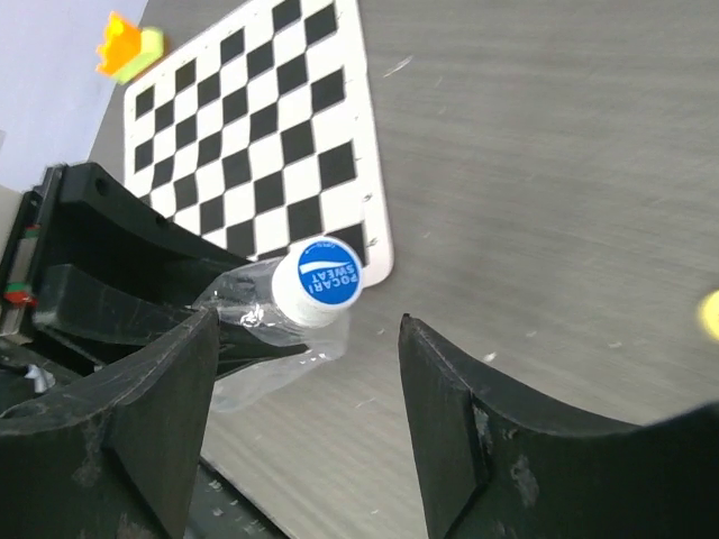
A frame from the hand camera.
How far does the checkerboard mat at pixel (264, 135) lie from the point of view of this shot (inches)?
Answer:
18.0 inches.
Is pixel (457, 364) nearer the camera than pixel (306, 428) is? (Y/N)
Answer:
Y.
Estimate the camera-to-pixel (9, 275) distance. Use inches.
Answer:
6.5 inches.
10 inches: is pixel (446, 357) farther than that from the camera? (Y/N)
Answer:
N.
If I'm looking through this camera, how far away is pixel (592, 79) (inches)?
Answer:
12.7 inches.
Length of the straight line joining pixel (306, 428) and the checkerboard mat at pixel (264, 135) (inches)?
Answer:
10.6 inches.
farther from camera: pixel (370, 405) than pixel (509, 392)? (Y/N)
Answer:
Y.
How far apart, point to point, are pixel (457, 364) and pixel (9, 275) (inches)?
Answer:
6.4 inches.
